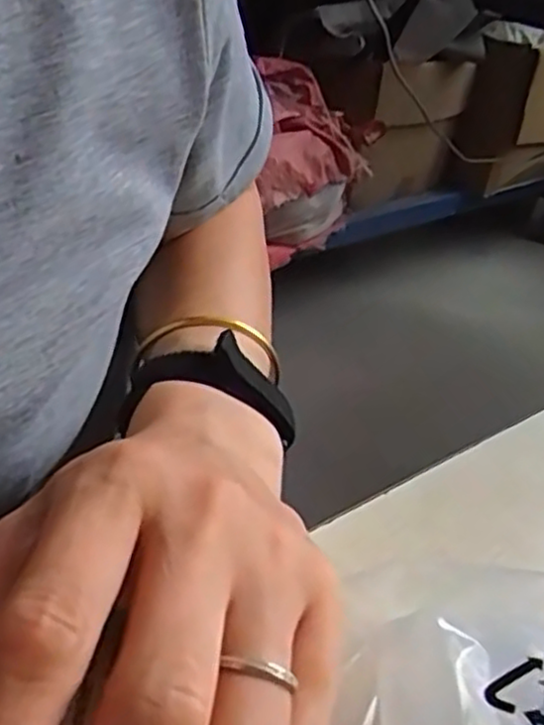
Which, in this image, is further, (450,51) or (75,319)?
(450,51)

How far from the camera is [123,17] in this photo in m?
0.19

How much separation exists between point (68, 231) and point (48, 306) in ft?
0.07

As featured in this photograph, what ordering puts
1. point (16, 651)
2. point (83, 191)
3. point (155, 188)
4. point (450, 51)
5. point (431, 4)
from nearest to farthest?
point (16, 651) → point (83, 191) → point (155, 188) → point (431, 4) → point (450, 51)

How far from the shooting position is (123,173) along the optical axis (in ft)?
0.71

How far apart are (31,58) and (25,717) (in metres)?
0.15

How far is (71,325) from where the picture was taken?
21.2 centimetres

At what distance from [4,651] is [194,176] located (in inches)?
6.89

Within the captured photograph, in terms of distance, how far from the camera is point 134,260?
0.23 metres

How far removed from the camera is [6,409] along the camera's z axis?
0.20 meters

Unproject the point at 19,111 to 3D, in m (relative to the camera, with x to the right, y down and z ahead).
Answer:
(-0.065, -0.064, 0.179)

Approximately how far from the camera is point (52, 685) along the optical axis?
127mm

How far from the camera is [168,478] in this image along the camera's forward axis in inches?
6.39

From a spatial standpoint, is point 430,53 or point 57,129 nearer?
point 57,129

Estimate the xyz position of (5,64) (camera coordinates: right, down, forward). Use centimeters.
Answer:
(-6.7, -7.4, 17.3)

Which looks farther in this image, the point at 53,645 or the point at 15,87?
the point at 15,87

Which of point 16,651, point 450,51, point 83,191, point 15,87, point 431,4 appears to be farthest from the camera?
point 450,51

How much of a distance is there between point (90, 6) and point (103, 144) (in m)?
0.04

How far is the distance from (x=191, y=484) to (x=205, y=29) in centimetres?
13.5

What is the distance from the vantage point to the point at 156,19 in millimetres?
200

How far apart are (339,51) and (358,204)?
12.29 inches

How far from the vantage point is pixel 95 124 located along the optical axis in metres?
0.20

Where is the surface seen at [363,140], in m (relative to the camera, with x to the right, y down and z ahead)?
(0.175, -0.427, 1.364)
